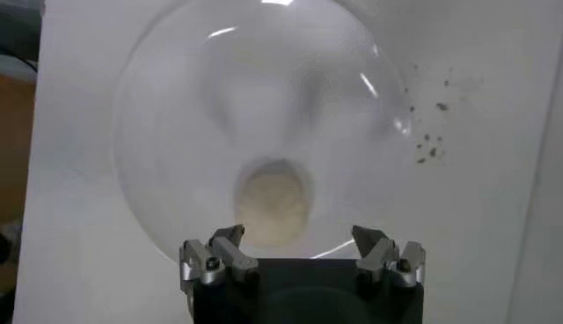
Query: Find the distance between the plate @ (177, 133) and the camera. Answer in mm. Number only.
Result: 306
Query: Looking at this photo, what's the depth of the point at (269, 231), in mm? Number only.
Result: 329
Query: For this image, determine the depth of the point at (18, 109). Answer in mm. Number only.
Result: 692
Query: The point at (504, 195) closer than the point at (240, 170)? Reply YES or NO.
Result: NO
Query: What's the range from the camera to the baozi @ (274, 198), in mm? Number only.
Result: 328
